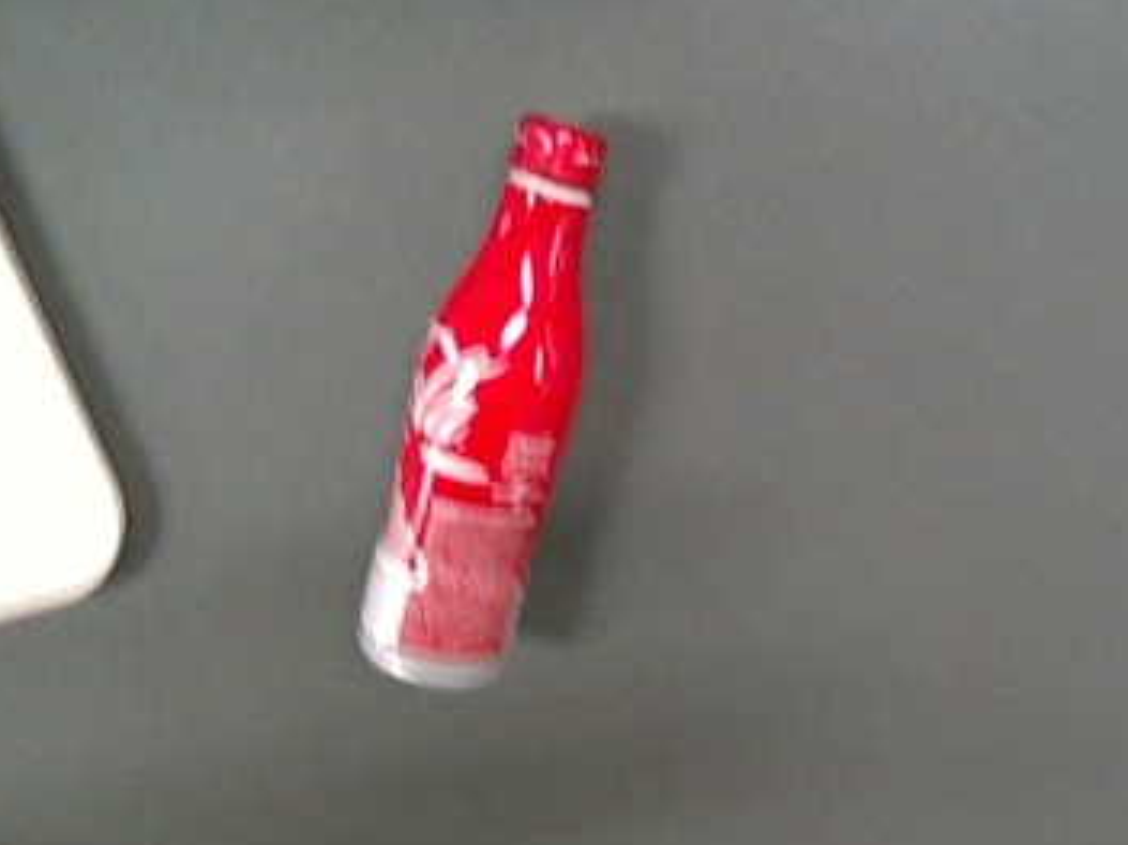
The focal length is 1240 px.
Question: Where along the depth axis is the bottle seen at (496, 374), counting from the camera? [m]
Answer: 0.379 metres

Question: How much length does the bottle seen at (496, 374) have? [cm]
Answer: 18.5 centimetres

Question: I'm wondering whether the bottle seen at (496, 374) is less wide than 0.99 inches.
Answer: Nope

